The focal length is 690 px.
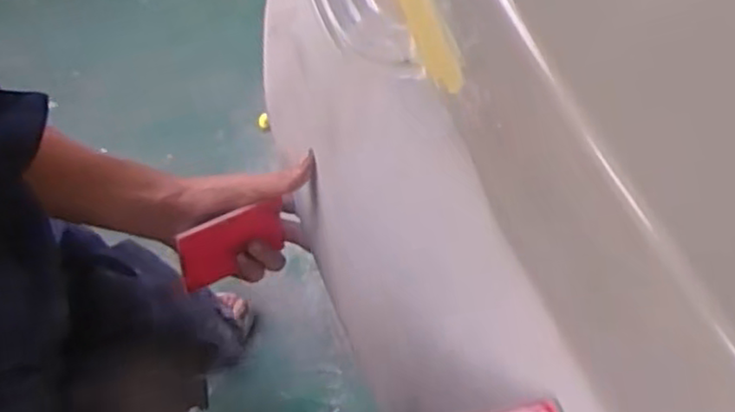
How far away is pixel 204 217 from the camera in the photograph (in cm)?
56.3

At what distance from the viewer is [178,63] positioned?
1.639 m

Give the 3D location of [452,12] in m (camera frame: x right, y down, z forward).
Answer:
(0.046, -0.105, 0.378)

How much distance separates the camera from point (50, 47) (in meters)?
1.656

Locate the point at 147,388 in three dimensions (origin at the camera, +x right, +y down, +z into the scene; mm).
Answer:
(-184, 153, 581)

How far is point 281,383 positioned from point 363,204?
3.143 ft

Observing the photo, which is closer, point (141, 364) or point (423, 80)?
point (423, 80)

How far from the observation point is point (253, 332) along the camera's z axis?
1478 millimetres

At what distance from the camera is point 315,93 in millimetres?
567

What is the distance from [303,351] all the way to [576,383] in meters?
1.098

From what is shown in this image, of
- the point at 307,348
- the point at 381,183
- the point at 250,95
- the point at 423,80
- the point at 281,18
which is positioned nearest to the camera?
the point at 423,80

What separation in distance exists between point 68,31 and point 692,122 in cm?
151.1

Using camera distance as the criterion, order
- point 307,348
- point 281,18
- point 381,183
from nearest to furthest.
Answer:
point 381,183 → point 281,18 → point 307,348

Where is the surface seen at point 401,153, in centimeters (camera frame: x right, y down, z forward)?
(2.5, -3.8, 50.7)

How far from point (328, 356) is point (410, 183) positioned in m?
0.995

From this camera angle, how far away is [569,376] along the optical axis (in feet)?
1.319

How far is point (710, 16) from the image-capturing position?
1.834 ft

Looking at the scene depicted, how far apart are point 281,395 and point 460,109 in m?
1.118

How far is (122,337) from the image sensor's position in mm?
562

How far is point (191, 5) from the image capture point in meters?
1.688

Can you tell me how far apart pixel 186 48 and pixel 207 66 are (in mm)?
72

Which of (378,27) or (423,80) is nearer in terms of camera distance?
(423,80)

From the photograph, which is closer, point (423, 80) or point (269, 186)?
point (423, 80)
